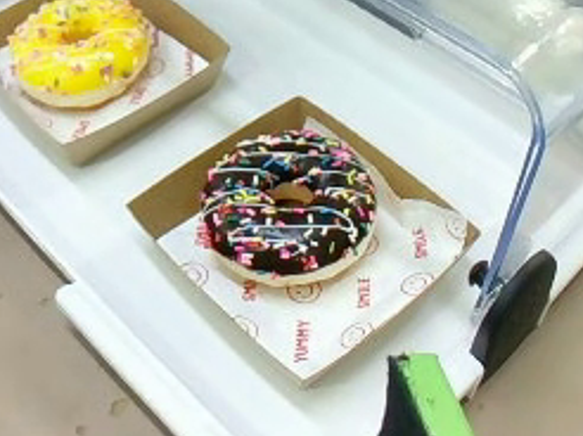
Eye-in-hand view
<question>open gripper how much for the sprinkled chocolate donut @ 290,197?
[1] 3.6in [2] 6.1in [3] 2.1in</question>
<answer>1</answer>
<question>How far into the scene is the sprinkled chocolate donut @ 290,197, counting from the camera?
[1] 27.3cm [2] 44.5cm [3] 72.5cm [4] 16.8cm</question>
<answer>2</answer>
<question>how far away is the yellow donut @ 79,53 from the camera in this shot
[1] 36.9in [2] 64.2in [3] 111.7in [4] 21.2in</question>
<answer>4</answer>
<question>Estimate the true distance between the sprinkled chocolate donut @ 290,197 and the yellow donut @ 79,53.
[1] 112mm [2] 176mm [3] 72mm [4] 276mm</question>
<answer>2</answer>
